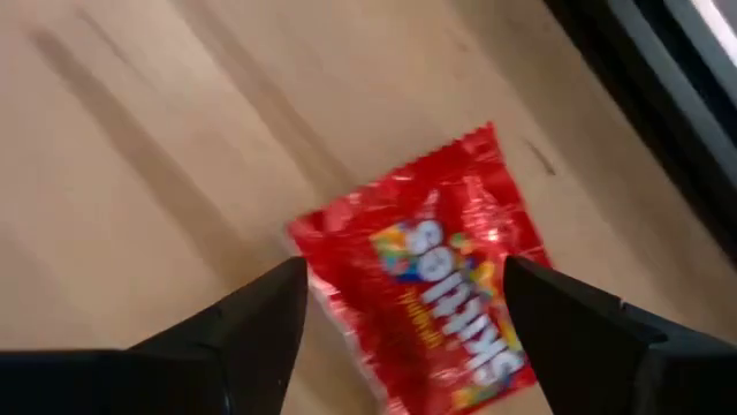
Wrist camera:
Using the gripper's own axes, the move from the fingertips to the red packet is 0.00 metres left, 0.00 metres up and 0.01 metres forward.
